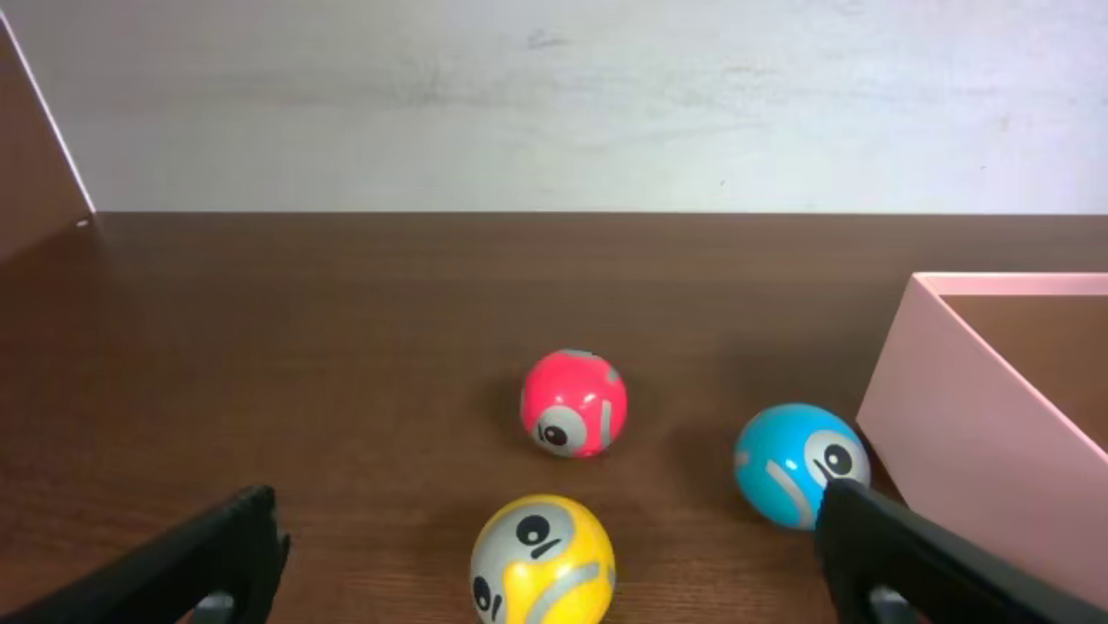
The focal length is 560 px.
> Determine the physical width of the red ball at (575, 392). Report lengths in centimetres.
~5.5 cm
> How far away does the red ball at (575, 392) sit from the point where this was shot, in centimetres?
~29.1 cm
